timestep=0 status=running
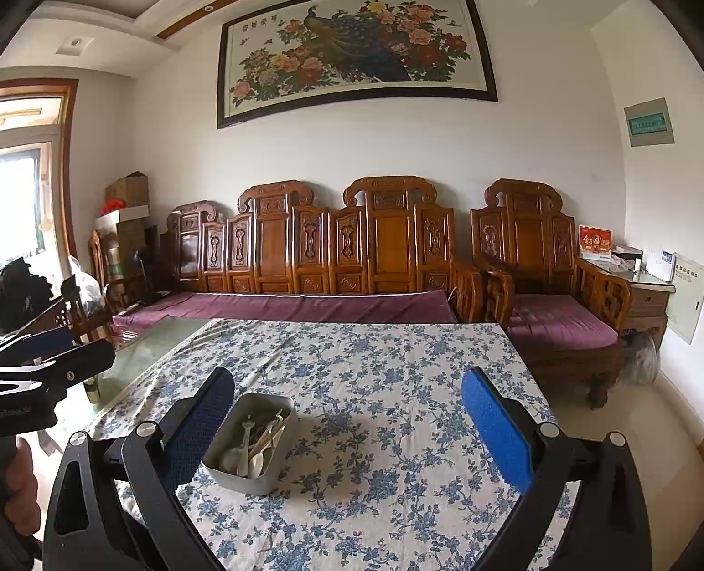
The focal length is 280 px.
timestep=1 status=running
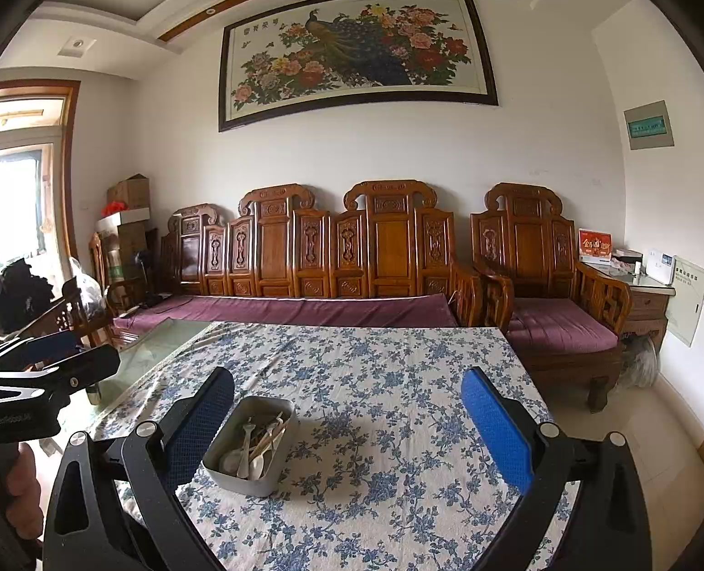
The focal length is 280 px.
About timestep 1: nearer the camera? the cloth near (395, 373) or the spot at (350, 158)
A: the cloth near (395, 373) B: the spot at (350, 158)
A: the cloth near (395, 373)
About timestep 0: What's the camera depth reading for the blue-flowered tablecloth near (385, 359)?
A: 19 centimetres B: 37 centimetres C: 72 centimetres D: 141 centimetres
C: 72 centimetres
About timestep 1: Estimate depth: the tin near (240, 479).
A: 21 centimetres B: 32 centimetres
B: 32 centimetres
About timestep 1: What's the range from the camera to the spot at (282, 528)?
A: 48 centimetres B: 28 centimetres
B: 28 centimetres
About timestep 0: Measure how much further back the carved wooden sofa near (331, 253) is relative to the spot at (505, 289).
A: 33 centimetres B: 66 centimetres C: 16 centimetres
B: 66 centimetres
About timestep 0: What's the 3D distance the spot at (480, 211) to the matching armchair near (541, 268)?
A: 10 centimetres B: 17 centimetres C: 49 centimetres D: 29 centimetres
C: 49 centimetres
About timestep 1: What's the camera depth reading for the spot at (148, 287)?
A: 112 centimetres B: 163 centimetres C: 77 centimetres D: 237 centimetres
B: 163 centimetres
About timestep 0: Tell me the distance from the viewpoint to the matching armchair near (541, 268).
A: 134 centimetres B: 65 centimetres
A: 134 centimetres
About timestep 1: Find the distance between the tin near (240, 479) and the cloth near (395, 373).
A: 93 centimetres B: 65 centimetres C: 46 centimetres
C: 46 centimetres
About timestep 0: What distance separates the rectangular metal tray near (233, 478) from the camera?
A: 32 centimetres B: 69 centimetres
A: 32 centimetres
